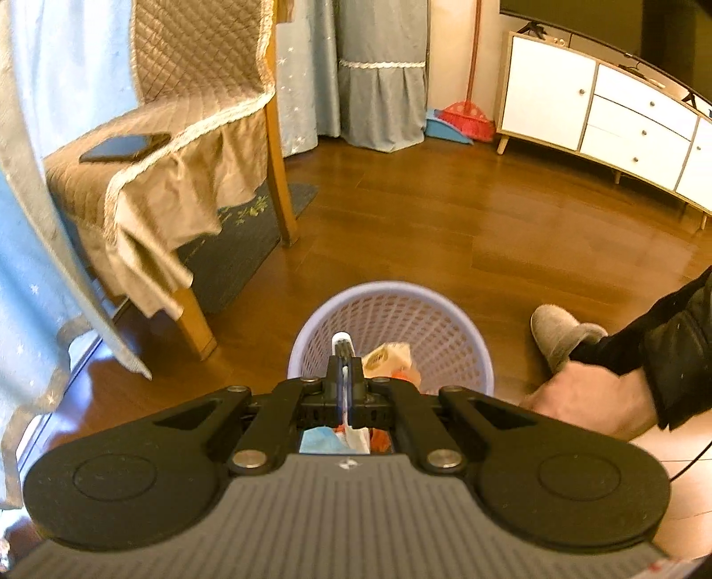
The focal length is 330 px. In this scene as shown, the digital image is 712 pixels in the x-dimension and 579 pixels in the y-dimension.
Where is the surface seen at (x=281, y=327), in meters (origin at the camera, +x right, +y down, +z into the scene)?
(-0.143, 0.089, 0.691)

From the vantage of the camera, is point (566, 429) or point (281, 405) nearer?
point (566, 429)

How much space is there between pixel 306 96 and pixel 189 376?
109.4 cm

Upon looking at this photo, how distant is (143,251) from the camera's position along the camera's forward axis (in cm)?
35.5

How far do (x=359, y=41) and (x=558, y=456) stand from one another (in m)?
1.377

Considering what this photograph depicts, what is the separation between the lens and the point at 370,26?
97.4 cm

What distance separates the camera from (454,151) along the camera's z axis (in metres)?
1.316

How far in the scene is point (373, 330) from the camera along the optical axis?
1.476 feet

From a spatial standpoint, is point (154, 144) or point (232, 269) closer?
point (154, 144)

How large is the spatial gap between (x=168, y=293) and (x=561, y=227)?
1113 mm

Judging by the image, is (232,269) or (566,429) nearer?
(566,429)

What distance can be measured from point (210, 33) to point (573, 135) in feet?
4.597

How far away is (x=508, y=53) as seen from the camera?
3.191 ft

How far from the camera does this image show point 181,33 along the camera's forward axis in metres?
0.517

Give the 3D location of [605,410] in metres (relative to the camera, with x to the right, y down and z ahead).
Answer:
(0.214, 0.105, 0.199)

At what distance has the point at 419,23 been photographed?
3.324ft

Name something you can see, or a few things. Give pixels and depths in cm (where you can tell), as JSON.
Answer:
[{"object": "blue mask", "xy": [318, 440]}, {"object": "basket", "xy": [450, 311], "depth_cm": 39.1}]

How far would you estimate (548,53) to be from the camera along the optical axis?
35.11 inches
